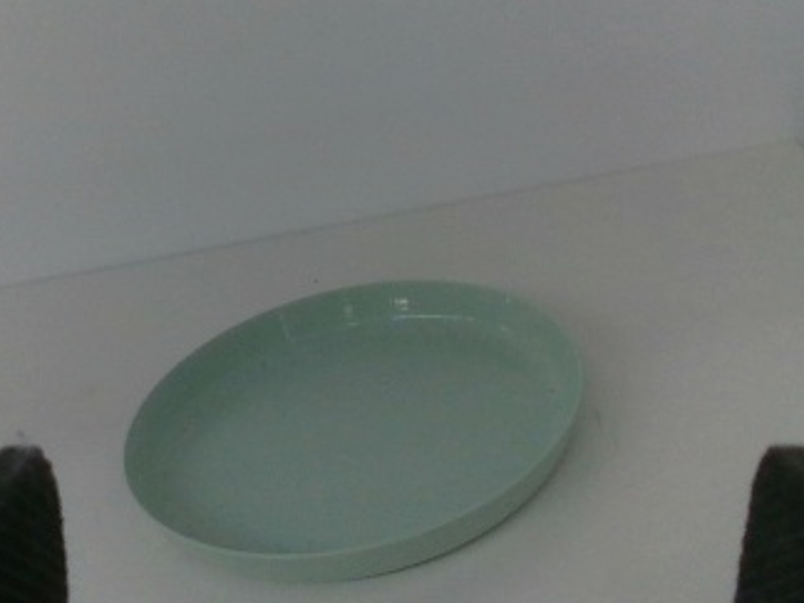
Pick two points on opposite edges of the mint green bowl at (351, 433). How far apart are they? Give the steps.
Real size ≈ 18.0 cm
Edge pixels: (132, 488), (582, 376)
Size in the image = √((582 - 132)² + (488 - 376)²) = 464 px
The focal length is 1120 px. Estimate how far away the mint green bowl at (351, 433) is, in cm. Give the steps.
Depth = focal length · real size / size in the image = 1120 · 18.0 / 464 = 43.4 cm
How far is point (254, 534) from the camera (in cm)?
40.7
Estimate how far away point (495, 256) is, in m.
0.577
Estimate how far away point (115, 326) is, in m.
0.594
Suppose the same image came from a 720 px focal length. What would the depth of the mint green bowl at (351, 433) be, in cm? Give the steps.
Depth = focal length · real size / size in the image = 720 · 18.0 / 464 = 27.9 cm
